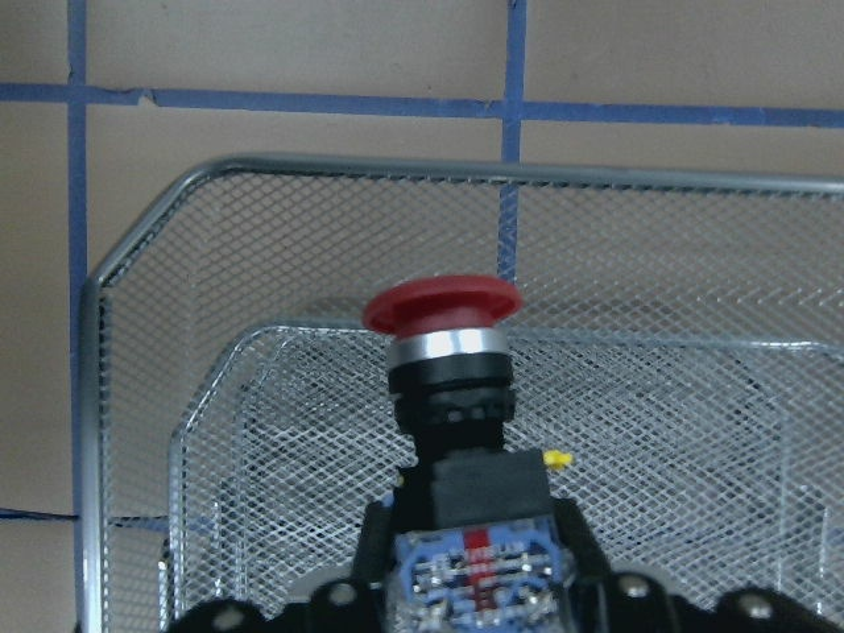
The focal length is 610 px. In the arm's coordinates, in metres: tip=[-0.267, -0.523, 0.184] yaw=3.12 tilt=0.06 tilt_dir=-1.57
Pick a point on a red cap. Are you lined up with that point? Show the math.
Red cap: pixel (420, 306)
Going straight down, the gripper lands at: (471, 541)
Offset right in the image ≈ -0.012 m
Offset up in the image ≈ 0.062 m
Image right, in the arm's axes = (cos(yaw), sin(yaw)) = (cos(3.12), sin(3.12)) = (-1.000, 0.022)
Image up, in the arm's axes = (-sin(yaw), cos(yaw)) = (-0.022, -1.000)
Move = offset right × image right + offset up × image up = -0.012 × (-1.000, 0.022) + 0.062 × (-0.022, -1.000) = (0.011, -0.062) m
Goal = tip + move = (-0.267, -0.523) + (0.011, -0.062) = (-0.256, -0.585) m
Length of the move = √(0.011² + (-0.062)²) = 0.063 m
Lined up (within 0.02 m)? 0.063 ≥ 0.02, so no
